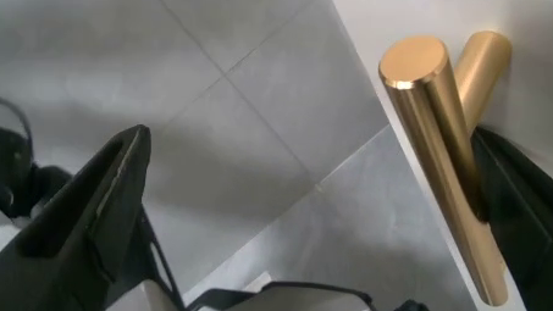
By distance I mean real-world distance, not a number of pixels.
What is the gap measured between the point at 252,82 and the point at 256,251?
1.552 feet

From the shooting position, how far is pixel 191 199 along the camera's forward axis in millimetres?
852

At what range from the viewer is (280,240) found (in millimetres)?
973

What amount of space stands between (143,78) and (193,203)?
31.1 centimetres

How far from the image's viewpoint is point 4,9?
1.785ft

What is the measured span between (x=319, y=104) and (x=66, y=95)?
1.502ft

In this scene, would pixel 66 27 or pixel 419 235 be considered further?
pixel 419 235

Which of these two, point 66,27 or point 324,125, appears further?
point 324,125

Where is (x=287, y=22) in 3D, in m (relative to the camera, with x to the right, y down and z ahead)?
(0.019, -0.229, 0.681)

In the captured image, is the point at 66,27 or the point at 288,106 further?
the point at 288,106

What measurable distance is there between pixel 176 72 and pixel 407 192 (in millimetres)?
520

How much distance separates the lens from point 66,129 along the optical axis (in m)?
0.663

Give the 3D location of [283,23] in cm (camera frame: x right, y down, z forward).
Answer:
(1.3, -22.6, 68.0)

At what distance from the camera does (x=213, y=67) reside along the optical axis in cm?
68.6

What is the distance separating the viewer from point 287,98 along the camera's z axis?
0.776m

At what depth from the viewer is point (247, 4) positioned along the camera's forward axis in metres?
0.639

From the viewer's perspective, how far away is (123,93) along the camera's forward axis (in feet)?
2.163

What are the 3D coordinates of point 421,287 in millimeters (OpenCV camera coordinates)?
(269, 244, 739)

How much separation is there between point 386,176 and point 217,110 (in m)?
0.401

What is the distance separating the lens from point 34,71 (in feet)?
1.961

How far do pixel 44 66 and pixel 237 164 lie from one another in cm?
38.9
